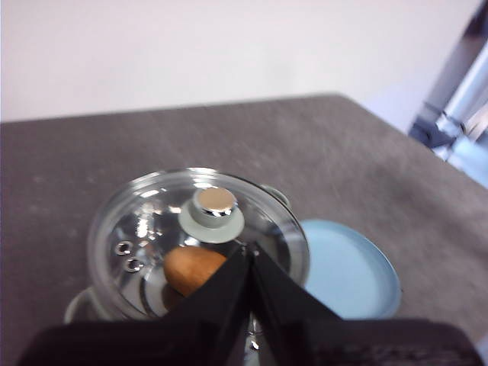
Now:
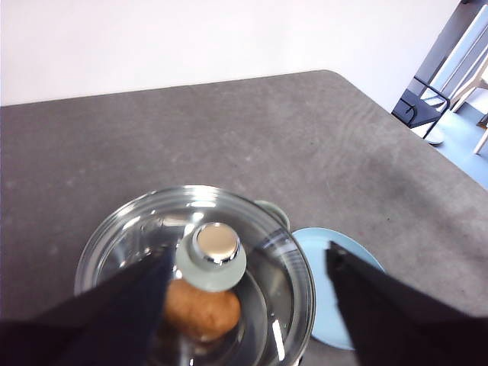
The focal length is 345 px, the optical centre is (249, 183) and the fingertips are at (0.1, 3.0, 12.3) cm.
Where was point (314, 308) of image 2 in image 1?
[308, 264]
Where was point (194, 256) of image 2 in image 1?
[195, 212]
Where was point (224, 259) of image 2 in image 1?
[221, 212]
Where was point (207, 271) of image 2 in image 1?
[206, 226]
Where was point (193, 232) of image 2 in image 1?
[195, 194]
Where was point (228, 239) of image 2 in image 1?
[226, 199]
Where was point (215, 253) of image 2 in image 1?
[213, 209]
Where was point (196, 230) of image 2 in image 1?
[197, 191]
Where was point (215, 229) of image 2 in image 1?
[214, 190]
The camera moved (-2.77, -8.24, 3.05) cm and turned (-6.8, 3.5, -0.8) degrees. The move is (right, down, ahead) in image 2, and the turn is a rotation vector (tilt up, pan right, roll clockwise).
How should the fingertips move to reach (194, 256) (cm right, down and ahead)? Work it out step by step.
Match in image 1: (195, 212)
Lens distortion: small
With the camera's turn undone = (195, 212) rotated by (6.8, -3.5, 0.8) degrees = (173, 170)
Parallax in y = 170 − 256 = -86 px
Pixels from centre = 170 − 183 = -13 px
Depth = (focal length × move down − pixels from centre × move ahead) / parallax = (345 × (-8.24) − (-13) × 3.05) / (-86) = (-2842.8 − (-39.65)) / (-86) = -2803.15 / (-86) = 32.6 cm
Right of the camera = (x − centre x) × depth / focal length = (194 − 249) × 32.6 / 345 = -5.2 cm
Down from the camera = (y − centre y) × depth / focal length = (256 − 183) × 32.6 / 345 = 6.9 cm
Offset = (right, down, depth) − fingertips = (-5.2, 6.9, 32.6) − (0.1, 3.0, 12.3) = (-5.3, 3.9, 20.3) cm
Between the fingers? no
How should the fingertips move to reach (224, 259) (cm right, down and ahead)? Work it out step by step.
Match in image 1: (221, 212)
Lens distortion: small
With the camera's turn undone = (221, 212) rotated by (6.8, -3.5, 0.8) degrees = (200, 170)
Parallax in y = 170 − 259 = -89 px
Pixels from centre = 170 − 183 = -13 px
Depth = (focal length × move down − pixels from centre × move ahead) / parallax = (345 × (-8.24) − (-13) × 3.05) / (-89) = (-2842.8 − (-39.65)) / (-89) = -2803.15 / (-89) = 31.5 cm
Right of the camera = (x − centre x) × depth / focal length = (224 − 249) × 31.5 / 345 = -2.3 cm
Down from the camera = (y − centre y) × depth / focal length = (259 − 183) × 31.5 / 345 = 6.9 cm
Offset = (right, down, depth) − fingertips = (-2.3, 6.9, 31.5) − (0.1, 3.0, 12.3) = (-2.4, 3.9, 19.2) cm
Between the fingers? no
